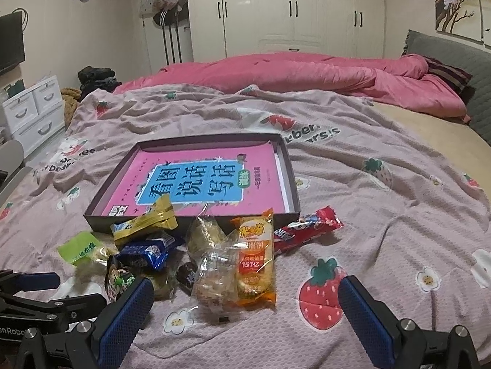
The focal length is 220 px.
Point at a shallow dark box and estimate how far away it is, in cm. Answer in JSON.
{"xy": [292, 181], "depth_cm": 30.6}
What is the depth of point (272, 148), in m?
0.406
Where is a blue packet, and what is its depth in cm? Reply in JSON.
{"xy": [148, 252], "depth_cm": 20.4}
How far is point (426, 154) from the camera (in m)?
0.366
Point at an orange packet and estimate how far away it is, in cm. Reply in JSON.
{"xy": [255, 261], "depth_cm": 20.7}
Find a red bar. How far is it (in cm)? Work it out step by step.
Pixel: (308, 228)
Endpoints: (300, 218), (310, 240)
Size in pixels = sqrt((310 - 300)^2 + (240 - 218)^2) = 24 px
Actual size: about 2.7 cm
Depth = focal length * actual size / size in pixels = 220 * 2.7 / 24 = 24.8 cm
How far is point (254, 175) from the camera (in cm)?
35.5
